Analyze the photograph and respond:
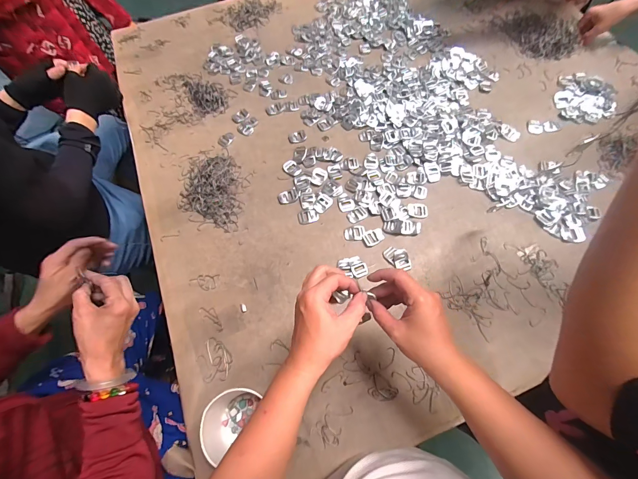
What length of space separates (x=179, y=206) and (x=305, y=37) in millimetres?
572

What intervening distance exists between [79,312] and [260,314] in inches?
9.83

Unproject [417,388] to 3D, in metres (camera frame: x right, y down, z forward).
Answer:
(0.152, 0.228, 0.467)

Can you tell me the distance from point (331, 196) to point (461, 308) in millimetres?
314

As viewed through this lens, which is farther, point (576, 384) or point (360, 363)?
point (360, 363)

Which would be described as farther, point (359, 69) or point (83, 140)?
point (359, 69)

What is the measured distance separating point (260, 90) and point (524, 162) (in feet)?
2.025

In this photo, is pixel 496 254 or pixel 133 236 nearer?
pixel 496 254

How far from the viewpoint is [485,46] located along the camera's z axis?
79.0 cm

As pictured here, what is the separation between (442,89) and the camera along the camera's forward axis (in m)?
0.716

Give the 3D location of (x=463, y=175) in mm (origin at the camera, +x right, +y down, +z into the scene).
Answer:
(294, -130, 619)

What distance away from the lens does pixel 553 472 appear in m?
0.261

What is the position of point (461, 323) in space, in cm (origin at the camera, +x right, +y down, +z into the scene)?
(23.8, 14.0, 50.7)

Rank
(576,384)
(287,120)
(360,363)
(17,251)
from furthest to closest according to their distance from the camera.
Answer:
1. (287,120)
2. (17,251)
3. (360,363)
4. (576,384)

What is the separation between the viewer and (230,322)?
1.718ft

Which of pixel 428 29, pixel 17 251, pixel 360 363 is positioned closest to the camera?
pixel 360 363

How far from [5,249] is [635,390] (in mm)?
832

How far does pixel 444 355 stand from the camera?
0.319 metres

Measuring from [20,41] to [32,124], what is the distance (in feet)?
0.793

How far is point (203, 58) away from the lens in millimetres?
811

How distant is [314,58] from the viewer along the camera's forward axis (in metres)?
0.790

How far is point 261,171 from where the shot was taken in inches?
25.76

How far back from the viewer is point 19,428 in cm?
34.8
